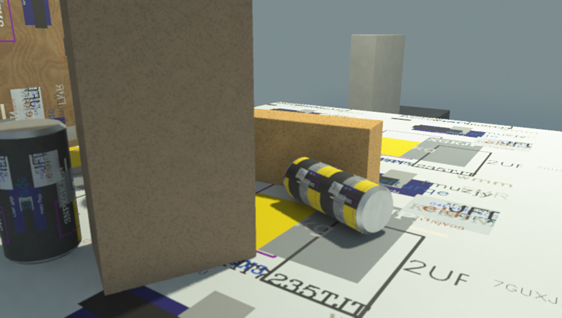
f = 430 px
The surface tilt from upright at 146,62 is 0°.
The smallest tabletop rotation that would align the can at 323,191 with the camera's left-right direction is 56°.
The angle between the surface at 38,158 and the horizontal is 90°.
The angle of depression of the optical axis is 16°.
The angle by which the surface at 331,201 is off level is 85°.
